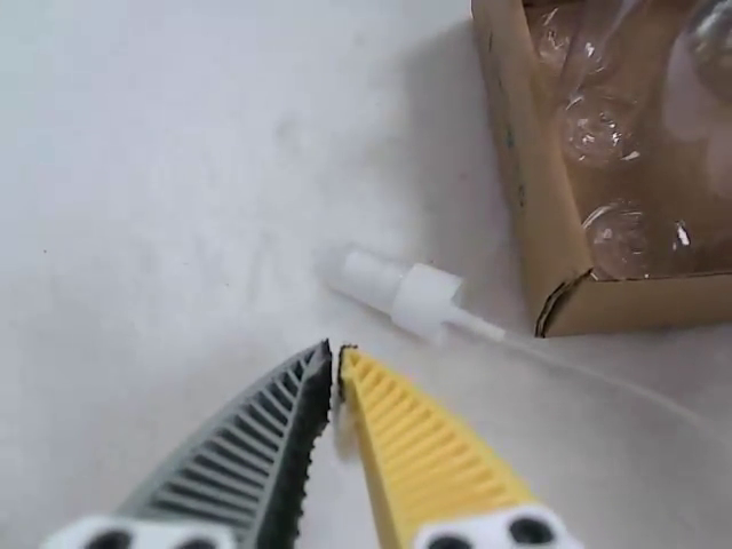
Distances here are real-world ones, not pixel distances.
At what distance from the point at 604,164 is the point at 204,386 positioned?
16.6 centimetres

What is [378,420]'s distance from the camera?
0.109 meters

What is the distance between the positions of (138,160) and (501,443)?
18.3 centimetres

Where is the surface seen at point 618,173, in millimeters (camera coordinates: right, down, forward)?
(94, -39, 193)

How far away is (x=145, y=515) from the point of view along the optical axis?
0.260 ft

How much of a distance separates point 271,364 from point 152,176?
0.101m

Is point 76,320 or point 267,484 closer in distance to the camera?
point 267,484

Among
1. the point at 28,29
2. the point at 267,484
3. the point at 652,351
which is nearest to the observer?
the point at 267,484

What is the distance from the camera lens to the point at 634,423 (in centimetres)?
15.3

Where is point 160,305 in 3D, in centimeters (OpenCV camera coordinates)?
(-7.6, 1.1, 19.1)

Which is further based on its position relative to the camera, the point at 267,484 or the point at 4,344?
the point at 4,344

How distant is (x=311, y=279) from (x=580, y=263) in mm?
94

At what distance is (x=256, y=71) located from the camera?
23.5 cm

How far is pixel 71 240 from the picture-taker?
0.209 m

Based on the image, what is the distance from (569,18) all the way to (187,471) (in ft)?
0.732

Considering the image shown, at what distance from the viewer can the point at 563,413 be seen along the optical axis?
15.7cm

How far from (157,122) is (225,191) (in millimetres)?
54

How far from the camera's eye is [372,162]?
205mm

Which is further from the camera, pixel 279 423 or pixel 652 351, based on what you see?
pixel 652 351

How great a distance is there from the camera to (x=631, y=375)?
0.159 meters

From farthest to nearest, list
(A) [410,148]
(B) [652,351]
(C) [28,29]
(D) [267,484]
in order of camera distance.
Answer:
1. (C) [28,29]
2. (A) [410,148]
3. (B) [652,351]
4. (D) [267,484]

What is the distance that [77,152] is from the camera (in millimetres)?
230

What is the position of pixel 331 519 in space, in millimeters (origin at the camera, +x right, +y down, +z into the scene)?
(-10, 72, 153)
